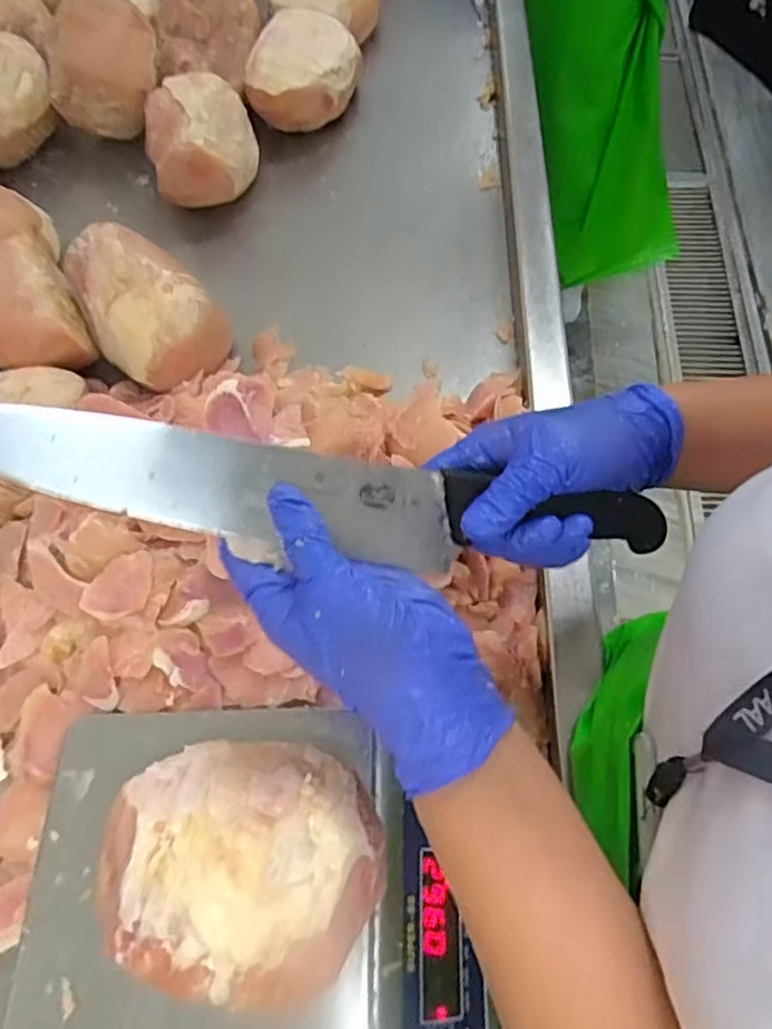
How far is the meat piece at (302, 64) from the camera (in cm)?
81.7
